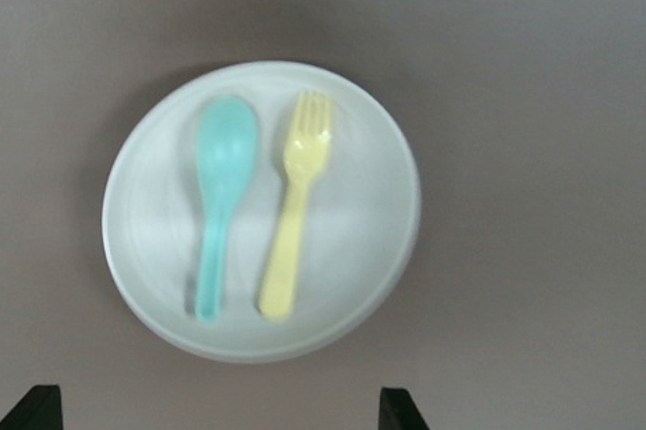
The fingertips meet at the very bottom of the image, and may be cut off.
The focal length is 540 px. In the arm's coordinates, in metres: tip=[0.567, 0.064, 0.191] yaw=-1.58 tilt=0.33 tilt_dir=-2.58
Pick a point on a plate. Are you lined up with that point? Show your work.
Plate: at (364, 213)
Going straight down, the gripper lands at: (182, 209)
Offset right in the picture: about 0.120 m
Offset up in the picture: about -0.011 m
Picture right, in the arm's axes = (cos(yaw), sin(yaw)) = (cos(-1.58), sin(-1.58)) = (-0.009, -1.000)
Picture up, in the arm's axes = (-sin(yaw), cos(yaw)) = (1.000, -0.009)
Move = offset right * picture right + offset up * picture up = 0.120 * (-0.009, -1.000) + (-0.011) * (1.000, -0.009) = (-0.012, -0.120) m
Target = tip + move = (0.567, 0.064) + (-0.012, -0.120) = (0.555, -0.056) m
Distance to move = sqrt((-0.012)^2 + (-0.120)^2) = 0.121 m
Lined up (within 0.02 m)? 0.121 >= 0.02, so no
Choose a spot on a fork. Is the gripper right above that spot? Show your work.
Fork: at (308, 146)
Going straight down, the gripper lands at: (182, 209)
Offset right in the picture: about 0.079 m
Offset up in the picture: about 0.039 m
Picture right, in the arm's axes = (cos(yaw), sin(yaw)) = (cos(-1.58), sin(-1.58)) = (-0.009, -1.000)
Picture up, in the arm's axes = (-sin(yaw), cos(yaw)) = (1.000, -0.009)
Move = offset right * picture right + offset up * picture up = 0.079 * (-0.009, -1.000) + 0.039 * (1.000, -0.009) = (0.038, -0.079) m
Target = tip + move = (0.567, 0.064) + (0.038, -0.079) = (0.605, -0.015) m
Distance to move = sqrt(0.038^2 + (-0.079)^2) = 0.088 m
Lined up (within 0.02 m)? 0.088 >= 0.02, so no
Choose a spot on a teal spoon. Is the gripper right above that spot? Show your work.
Teal spoon: at (227, 130)
Going straight down, the gripper lands at: (182, 209)
Offset right in the picture: about 0.030 m
Offset up in the picture: about 0.052 m
Picture right, in the arm's axes = (cos(yaw), sin(yaw)) = (cos(-1.58), sin(-1.58)) = (-0.009, -1.000)
Picture up, in the arm's axes = (-sin(yaw), cos(yaw)) = (1.000, -0.009)
Move = offset right * picture right + offset up * picture up = 0.030 * (-0.009, -1.000) + 0.052 * (1.000, -0.009) = (0.052, -0.030) m
Target = tip + move = (0.567, 0.064) + (0.052, -0.030) = (0.619, 0.034) m
Distance to move = sqrt(0.052^2 + (-0.030)^2) = 0.060 m
Lined up (within 0.02 m)? 0.060 >= 0.02, so no
